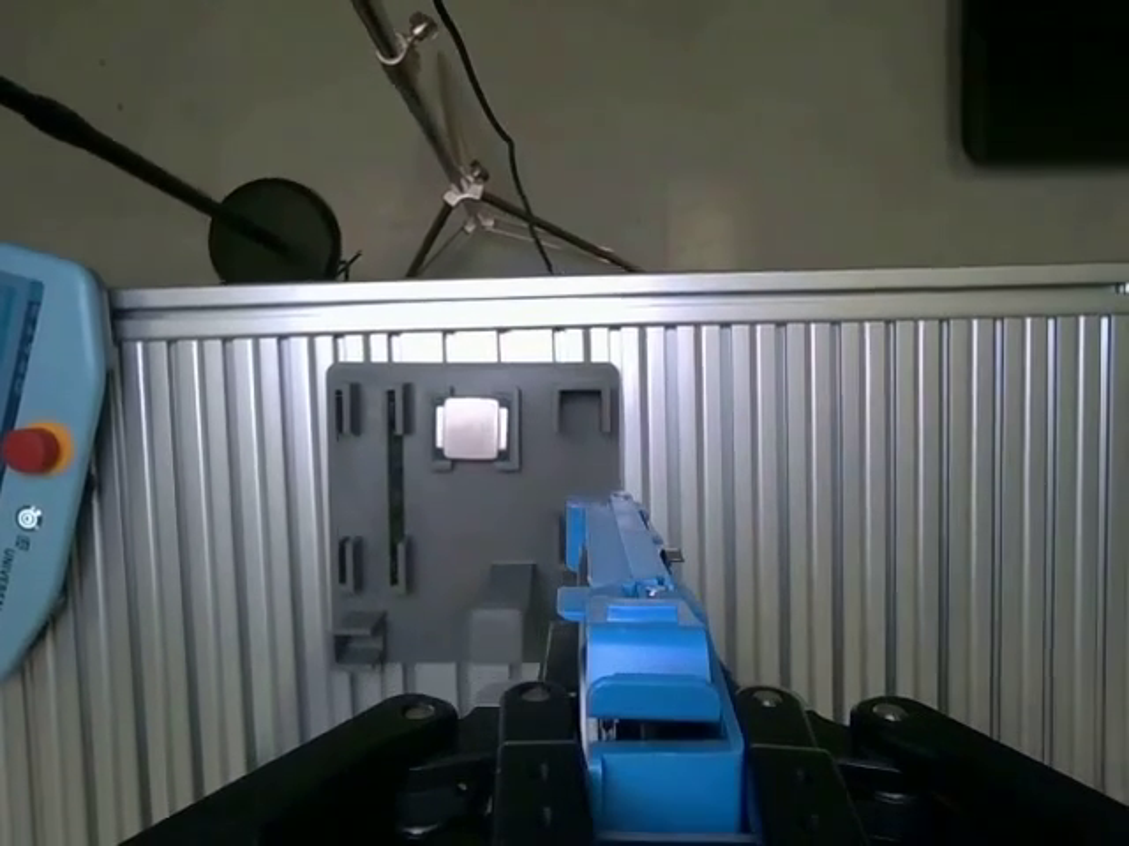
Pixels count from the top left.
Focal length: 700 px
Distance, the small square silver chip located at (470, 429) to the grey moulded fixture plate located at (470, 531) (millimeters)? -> 73 millimeters
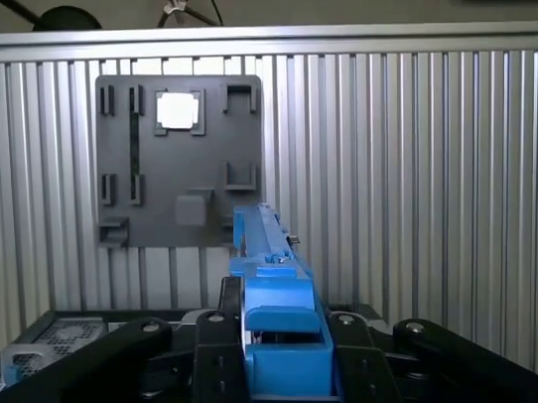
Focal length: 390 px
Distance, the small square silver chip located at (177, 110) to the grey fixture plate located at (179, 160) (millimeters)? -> 61 millimeters
